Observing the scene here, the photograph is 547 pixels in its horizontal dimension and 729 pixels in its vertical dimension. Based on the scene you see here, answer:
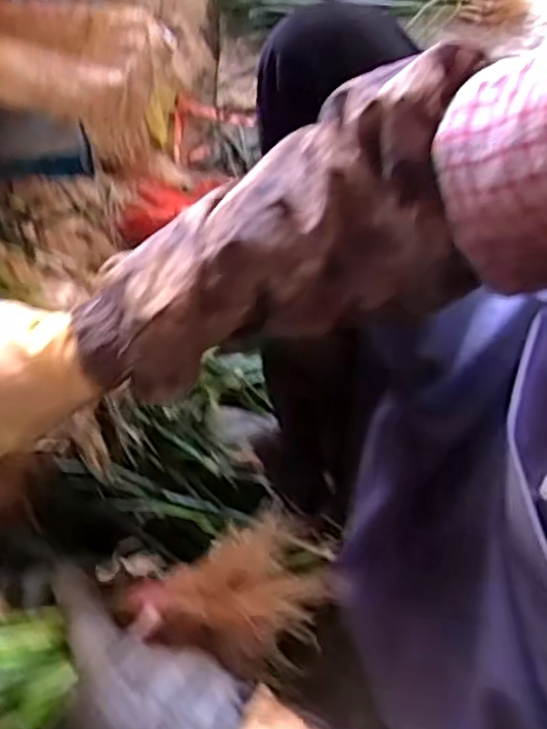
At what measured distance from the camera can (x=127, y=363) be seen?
1.302 feet

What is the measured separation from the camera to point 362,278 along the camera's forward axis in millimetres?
416

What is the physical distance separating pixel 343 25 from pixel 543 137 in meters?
0.254

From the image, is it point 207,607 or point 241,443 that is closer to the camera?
point 207,607

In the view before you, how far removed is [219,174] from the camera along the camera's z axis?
37.23 inches

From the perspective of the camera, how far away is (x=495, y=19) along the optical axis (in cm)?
107.0

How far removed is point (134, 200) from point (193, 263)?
1.625 feet

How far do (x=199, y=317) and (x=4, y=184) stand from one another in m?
0.431

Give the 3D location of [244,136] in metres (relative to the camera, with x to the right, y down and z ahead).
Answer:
(-0.043, -0.328, 0.980)

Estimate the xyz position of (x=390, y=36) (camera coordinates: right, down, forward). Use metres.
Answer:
(0.084, -0.238, 0.500)

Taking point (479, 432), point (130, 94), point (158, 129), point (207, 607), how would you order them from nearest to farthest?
point (207, 607), point (479, 432), point (130, 94), point (158, 129)

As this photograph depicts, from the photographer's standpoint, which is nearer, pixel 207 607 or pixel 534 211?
pixel 534 211

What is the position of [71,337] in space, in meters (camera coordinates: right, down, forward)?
(-0.120, -0.016, 0.406)

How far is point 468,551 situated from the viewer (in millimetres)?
487

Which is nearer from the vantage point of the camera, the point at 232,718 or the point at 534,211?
the point at 534,211

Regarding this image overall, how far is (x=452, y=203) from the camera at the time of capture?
1.198ft

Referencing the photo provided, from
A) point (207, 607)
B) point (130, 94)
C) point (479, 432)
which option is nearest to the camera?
point (207, 607)

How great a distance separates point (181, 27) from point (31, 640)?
0.852 metres

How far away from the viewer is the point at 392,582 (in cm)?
48.5

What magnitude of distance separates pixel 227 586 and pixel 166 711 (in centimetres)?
7.8

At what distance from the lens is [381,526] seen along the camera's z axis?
505mm

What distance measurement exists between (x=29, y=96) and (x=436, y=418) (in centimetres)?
42.7

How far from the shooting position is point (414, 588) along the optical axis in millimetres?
489
